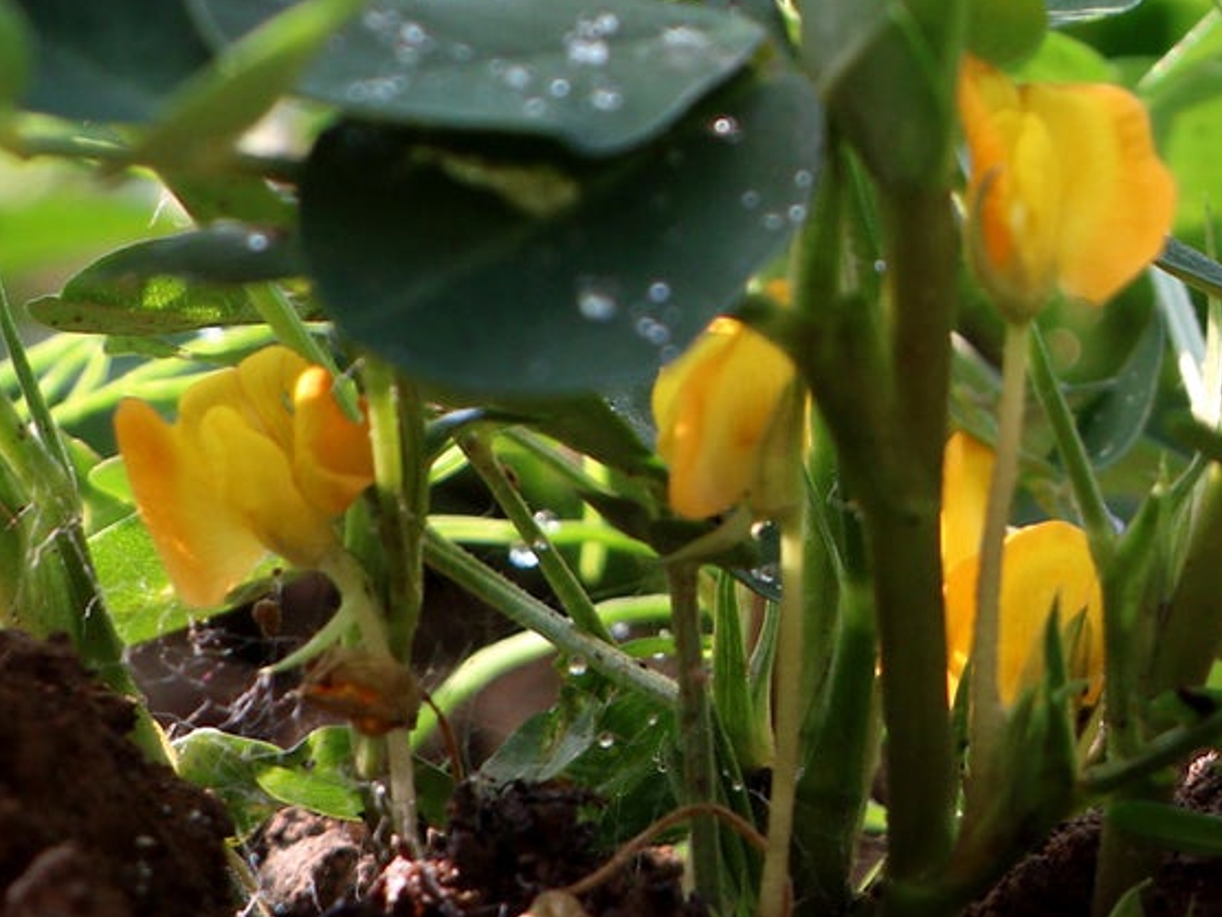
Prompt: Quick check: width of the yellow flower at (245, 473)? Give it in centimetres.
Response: 1.7 centimetres.

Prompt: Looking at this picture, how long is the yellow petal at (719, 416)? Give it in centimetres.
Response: 1.5 centimetres.

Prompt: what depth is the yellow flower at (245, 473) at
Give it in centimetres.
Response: 33.9 centimetres.

